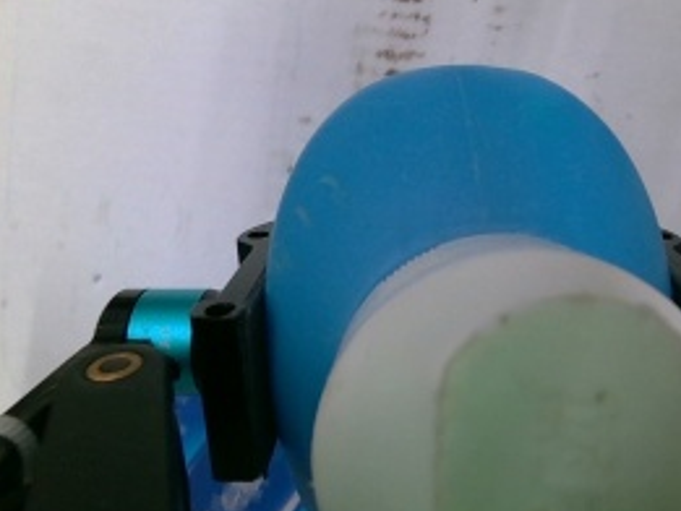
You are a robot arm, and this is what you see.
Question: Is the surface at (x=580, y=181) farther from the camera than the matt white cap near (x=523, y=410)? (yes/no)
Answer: Yes

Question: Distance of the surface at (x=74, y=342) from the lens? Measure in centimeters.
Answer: 39.6 centimeters

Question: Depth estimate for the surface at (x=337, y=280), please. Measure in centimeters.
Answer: 8.1 centimeters

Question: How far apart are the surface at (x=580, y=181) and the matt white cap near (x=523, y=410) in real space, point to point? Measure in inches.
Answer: 1.7 inches

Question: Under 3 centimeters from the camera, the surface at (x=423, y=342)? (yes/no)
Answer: No

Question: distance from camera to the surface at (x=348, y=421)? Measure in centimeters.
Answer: 6.0 centimeters

